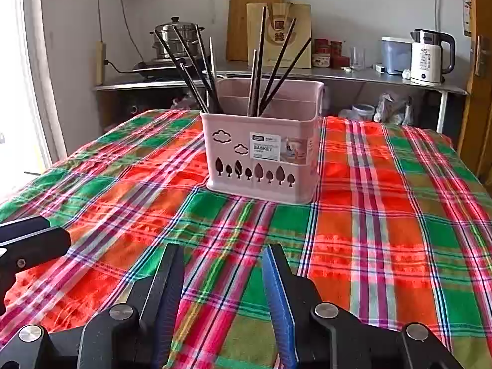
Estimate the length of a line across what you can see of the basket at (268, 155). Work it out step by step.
Physical size ≈ 14.5 cm
Edges: (204, 136), (319, 143)
Size in pixels = √((319 − 204)² + (143 − 136)²) = 115 px
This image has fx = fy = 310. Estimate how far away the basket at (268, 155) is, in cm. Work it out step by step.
Distance from the camera = focal length × physical size ÷ size in pixels = 310 × 14.5 ÷ 115 = 39.1 cm
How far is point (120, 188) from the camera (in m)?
0.436
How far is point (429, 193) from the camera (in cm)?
36.2
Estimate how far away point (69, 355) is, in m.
0.062
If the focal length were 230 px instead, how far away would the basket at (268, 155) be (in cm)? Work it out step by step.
Distance from the camera = focal length × physical size ÷ size in pixels = 230 × 14.5 ÷ 115 = 29.0 cm
